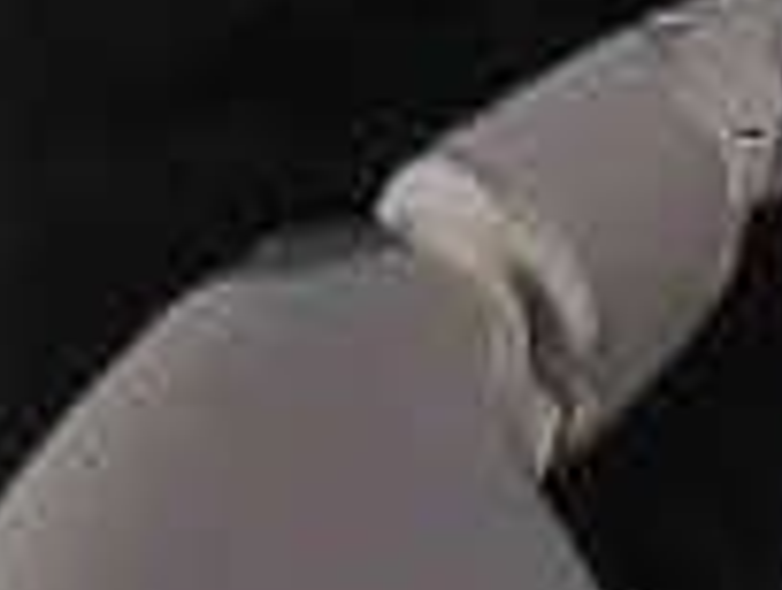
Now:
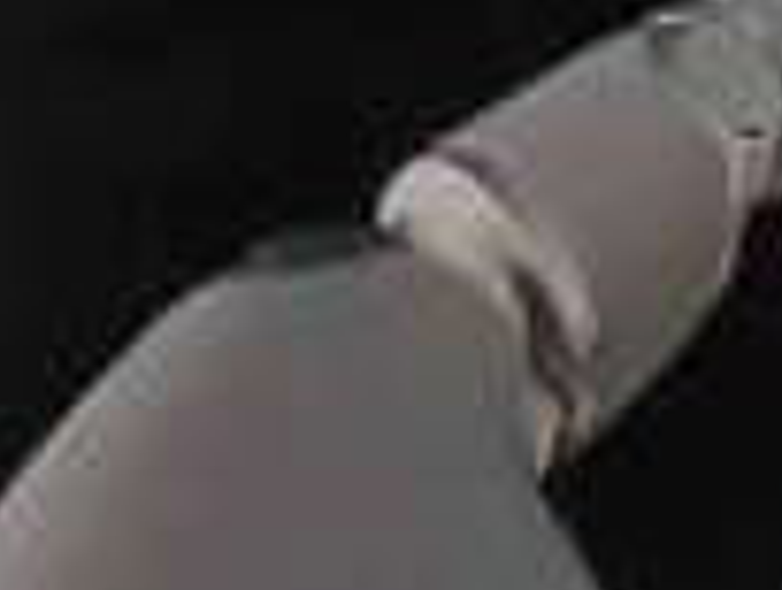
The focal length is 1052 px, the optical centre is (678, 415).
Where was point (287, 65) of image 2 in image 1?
[299, 130]
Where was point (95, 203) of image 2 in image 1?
[109, 261]
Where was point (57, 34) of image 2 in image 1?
[71, 95]
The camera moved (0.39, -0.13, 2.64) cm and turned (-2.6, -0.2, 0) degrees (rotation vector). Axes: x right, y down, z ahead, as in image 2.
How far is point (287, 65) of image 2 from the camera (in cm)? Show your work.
In image 1: (299, 130)
Lens distortion: too large to triangulate
Depth ≈ 88.8 cm
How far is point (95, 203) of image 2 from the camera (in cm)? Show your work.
In image 1: (109, 261)
Lens distortion: too large to triangulate
Depth ≈ 92.7 cm
